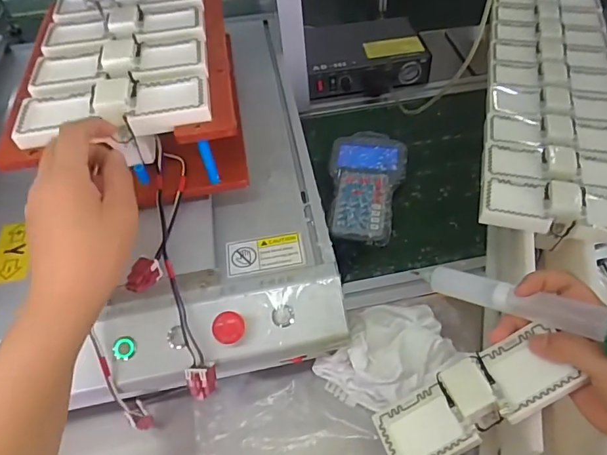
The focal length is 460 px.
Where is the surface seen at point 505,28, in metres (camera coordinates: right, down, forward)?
(0.274, -0.270, 0.608)

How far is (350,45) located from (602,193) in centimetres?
48.2

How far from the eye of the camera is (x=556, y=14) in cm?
60.1

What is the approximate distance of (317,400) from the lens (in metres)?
0.515

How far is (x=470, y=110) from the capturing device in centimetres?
70.8

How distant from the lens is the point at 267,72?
64.6 centimetres

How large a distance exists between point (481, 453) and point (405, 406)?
0.485 ft

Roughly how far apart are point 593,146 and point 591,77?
0.114 m

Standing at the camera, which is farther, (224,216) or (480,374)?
(224,216)

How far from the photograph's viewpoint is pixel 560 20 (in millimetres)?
591

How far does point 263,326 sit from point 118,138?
0.218 meters

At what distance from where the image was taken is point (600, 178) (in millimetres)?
448

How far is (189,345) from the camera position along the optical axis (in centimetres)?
42.2

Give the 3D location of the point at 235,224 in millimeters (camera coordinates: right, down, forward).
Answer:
(-71, -3, 494)

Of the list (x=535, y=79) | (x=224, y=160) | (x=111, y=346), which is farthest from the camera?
(x=535, y=79)

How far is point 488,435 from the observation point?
449 millimetres

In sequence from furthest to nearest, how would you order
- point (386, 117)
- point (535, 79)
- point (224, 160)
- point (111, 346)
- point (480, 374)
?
point (386, 117) > point (535, 79) > point (224, 160) > point (111, 346) > point (480, 374)

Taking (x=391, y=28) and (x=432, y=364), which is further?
(x=391, y=28)

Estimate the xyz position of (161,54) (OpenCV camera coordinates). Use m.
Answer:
(-0.139, -0.170, 0.467)

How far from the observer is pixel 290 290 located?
44.7 cm

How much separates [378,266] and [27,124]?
0.407 metres

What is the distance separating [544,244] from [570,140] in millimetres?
125

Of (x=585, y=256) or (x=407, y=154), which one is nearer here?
(x=585, y=256)
